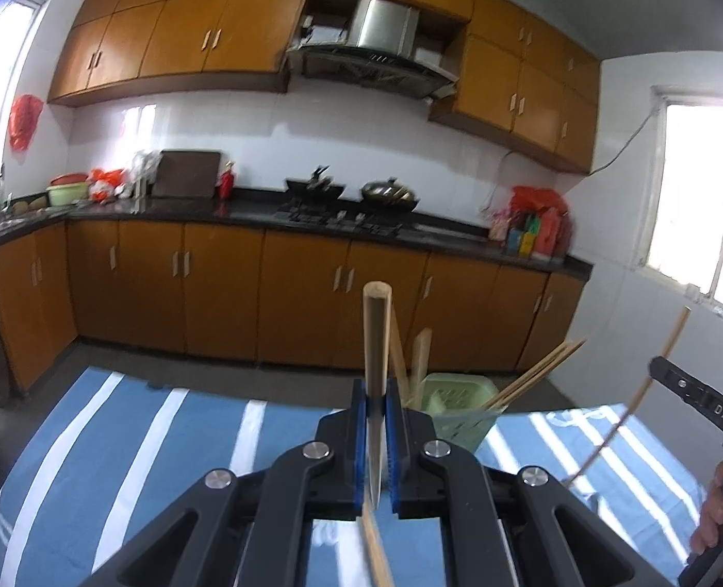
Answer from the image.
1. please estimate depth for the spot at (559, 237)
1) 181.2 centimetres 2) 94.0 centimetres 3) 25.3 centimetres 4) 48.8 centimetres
1) 181.2 centimetres
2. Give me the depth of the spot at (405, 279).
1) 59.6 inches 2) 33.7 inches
1) 59.6 inches
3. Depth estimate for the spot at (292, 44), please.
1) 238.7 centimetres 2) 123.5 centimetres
2) 123.5 centimetres
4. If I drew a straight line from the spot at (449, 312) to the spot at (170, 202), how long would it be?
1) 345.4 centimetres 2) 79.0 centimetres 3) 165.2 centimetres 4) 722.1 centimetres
3) 165.2 centimetres
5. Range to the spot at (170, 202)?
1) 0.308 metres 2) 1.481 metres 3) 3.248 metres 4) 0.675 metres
2) 1.481 metres
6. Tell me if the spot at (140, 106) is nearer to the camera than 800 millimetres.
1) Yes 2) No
2) No
